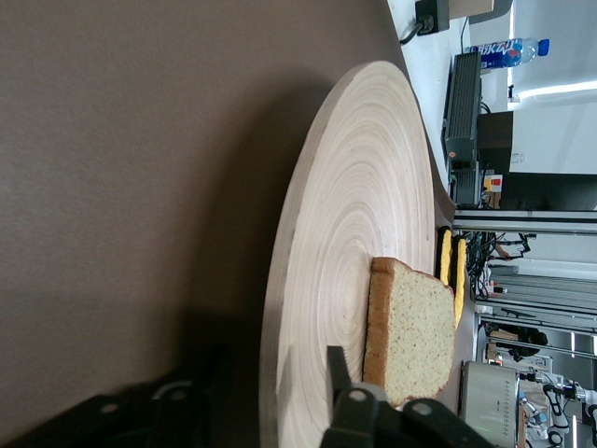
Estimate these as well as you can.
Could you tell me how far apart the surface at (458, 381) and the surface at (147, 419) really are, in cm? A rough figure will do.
~129cm
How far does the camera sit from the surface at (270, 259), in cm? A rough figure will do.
~19cm
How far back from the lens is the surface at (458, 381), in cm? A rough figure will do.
~118cm
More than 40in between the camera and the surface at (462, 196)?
nope
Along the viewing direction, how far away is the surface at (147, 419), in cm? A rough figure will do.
~11cm
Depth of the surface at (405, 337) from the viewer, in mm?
~300mm
